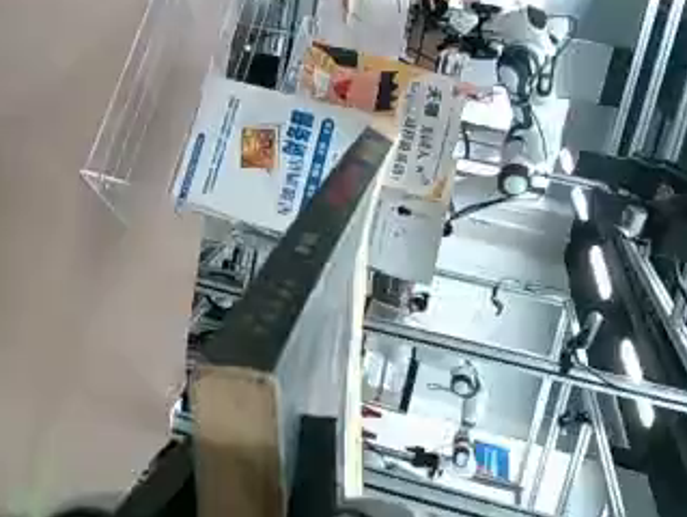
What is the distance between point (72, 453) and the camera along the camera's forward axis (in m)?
1.105

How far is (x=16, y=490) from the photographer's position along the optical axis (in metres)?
0.957

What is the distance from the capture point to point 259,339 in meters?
0.122

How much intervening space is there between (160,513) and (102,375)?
1082 millimetres

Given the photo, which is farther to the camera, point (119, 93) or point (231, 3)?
point (231, 3)

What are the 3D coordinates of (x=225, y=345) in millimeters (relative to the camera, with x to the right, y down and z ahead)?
(-17, 12, 119)

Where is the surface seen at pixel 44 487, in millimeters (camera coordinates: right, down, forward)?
(-368, 281, 1034)

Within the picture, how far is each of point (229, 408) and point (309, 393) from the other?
3.1 centimetres

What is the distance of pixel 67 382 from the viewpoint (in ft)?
3.371

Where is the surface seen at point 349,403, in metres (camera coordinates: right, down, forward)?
(0.001, 0.034, 0.202)

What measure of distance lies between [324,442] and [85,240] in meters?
0.891

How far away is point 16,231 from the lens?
0.804m

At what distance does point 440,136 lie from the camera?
1.053 meters

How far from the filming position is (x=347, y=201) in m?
0.191

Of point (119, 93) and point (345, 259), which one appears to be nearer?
point (345, 259)

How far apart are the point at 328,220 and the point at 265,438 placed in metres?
0.072

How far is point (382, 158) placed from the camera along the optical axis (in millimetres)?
234

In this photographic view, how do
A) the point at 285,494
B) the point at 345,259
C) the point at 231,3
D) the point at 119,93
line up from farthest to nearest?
the point at 231,3 > the point at 119,93 > the point at 345,259 > the point at 285,494

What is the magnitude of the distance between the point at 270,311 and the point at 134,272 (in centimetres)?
107.3

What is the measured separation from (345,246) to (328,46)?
0.926 m

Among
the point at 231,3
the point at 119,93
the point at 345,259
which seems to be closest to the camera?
the point at 345,259

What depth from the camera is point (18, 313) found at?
0.853m
